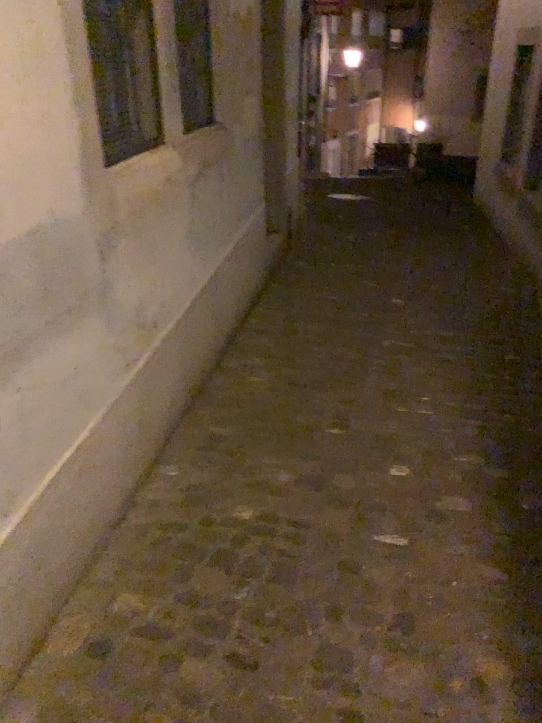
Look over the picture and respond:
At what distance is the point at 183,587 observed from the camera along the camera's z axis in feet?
5.58

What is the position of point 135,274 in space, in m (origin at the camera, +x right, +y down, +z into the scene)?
(-0.46, -0.27, 2.03)

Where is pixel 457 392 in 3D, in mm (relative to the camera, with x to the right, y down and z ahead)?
(892, 185, 2852)

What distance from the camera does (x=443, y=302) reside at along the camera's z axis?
164 inches

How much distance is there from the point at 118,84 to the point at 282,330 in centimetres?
198

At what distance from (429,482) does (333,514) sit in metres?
0.40

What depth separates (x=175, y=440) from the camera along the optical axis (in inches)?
96.7

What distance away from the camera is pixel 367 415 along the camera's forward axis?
267 cm

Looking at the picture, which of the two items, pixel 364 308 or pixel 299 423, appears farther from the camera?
pixel 364 308

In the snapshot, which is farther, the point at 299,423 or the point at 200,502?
the point at 299,423

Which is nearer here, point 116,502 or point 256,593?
point 256,593

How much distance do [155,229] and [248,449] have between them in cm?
93

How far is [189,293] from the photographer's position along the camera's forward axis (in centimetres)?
266

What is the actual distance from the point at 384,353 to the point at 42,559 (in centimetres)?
225

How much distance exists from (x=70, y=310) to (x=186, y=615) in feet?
2.85

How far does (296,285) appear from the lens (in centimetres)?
461

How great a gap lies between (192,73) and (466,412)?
1.99m

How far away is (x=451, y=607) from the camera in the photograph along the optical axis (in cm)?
164

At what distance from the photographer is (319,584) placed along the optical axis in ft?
5.66

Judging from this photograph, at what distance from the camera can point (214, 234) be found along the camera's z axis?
3.07 m

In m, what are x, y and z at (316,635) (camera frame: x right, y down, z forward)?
(0.12, 0.73, 1.56)

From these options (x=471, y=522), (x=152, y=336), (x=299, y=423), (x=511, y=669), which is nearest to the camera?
(x=511, y=669)

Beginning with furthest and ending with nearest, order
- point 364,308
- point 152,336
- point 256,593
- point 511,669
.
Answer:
point 364,308 > point 152,336 > point 256,593 > point 511,669
